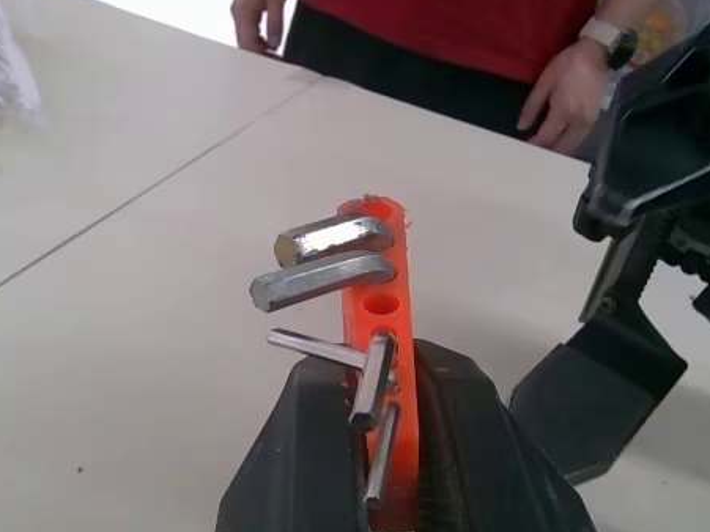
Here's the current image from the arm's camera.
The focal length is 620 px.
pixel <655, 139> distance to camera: 10.4 cm
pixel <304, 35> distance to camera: 80.0 cm
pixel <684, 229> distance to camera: 15.0 cm
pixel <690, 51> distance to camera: 11.7 cm
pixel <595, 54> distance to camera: 72.3 cm
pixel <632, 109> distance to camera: 11.2 cm
